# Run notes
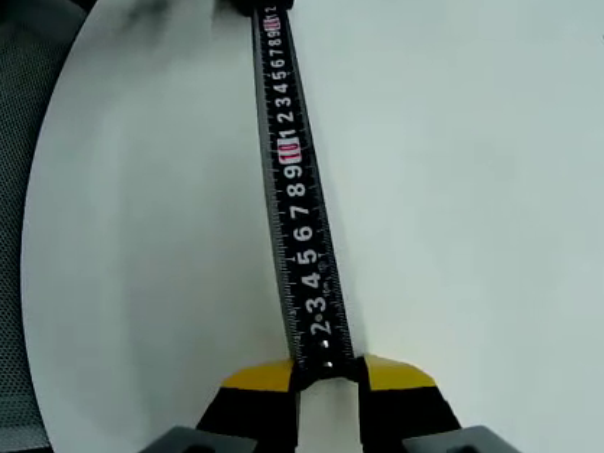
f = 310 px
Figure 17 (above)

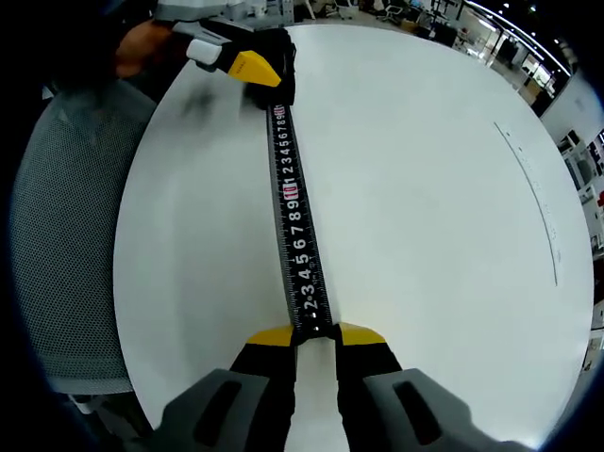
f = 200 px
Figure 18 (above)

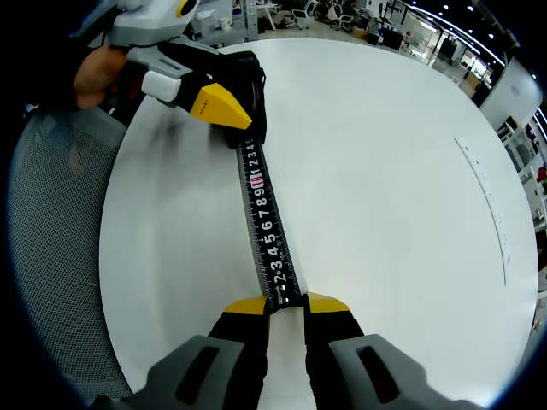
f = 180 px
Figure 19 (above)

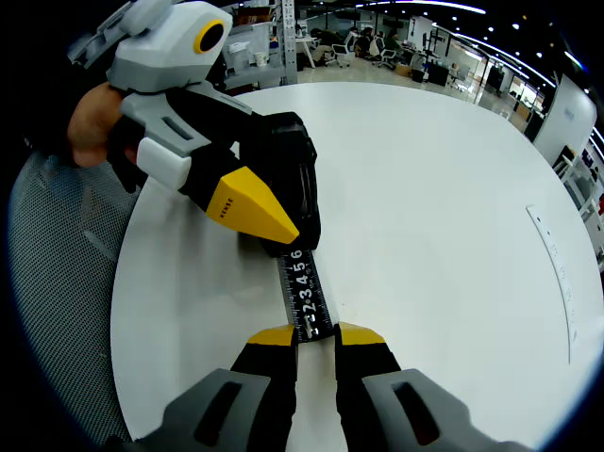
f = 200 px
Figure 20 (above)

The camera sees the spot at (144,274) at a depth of 15cm.
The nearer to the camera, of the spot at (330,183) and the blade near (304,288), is the blade near (304,288).
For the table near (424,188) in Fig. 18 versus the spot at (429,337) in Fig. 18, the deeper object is the table near (424,188) in Fig. 18.
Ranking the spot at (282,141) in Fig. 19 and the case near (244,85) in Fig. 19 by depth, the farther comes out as the spot at (282,141) in Fig. 19.
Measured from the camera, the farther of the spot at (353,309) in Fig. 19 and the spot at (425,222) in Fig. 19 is the spot at (425,222) in Fig. 19.
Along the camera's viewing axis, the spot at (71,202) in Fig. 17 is 16cm out.
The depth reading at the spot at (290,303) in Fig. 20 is 12cm.
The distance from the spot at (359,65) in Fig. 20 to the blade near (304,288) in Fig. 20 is 494cm.
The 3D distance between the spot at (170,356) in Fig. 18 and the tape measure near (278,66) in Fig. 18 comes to 28cm.
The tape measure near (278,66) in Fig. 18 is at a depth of 14cm.
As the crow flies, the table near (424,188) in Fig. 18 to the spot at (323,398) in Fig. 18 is 19cm.
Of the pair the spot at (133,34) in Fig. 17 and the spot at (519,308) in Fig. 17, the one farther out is the spot at (133,34) in Fig. 17.
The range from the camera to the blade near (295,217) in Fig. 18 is 14cm.
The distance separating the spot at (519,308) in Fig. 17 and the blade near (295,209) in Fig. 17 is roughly 12cm.
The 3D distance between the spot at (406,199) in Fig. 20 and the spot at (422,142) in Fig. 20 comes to 14cm.
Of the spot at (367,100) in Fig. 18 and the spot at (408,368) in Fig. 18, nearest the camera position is the spot at (408,368) in Fig. 18.
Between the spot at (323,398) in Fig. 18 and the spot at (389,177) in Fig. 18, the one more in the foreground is the spot at (323,398) in Fig. 18.
